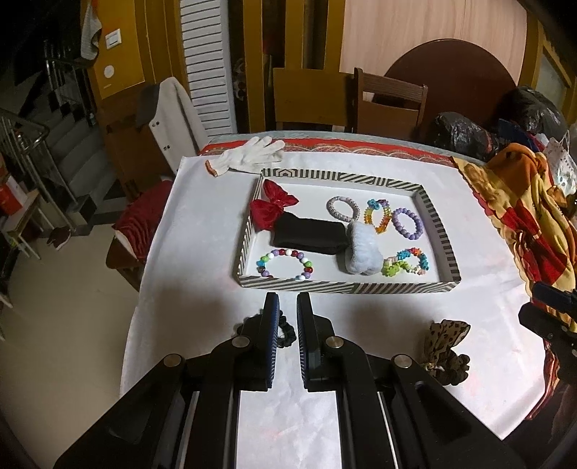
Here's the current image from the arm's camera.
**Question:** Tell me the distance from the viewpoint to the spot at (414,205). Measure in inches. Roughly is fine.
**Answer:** 16 inches

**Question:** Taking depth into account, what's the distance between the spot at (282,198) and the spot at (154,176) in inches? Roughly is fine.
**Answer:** 36 inches

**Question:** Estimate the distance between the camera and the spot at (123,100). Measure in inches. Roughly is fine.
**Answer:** 24 inches

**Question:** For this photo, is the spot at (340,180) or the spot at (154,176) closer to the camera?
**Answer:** the spot at (340,180)

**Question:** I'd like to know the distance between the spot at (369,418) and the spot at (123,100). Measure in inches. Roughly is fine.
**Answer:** 45 inches

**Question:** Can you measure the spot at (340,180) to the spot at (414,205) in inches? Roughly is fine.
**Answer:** 7 inches

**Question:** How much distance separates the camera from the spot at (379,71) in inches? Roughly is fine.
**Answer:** 33 inches

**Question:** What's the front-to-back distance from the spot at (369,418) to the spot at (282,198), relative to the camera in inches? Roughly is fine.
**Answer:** 13 inches

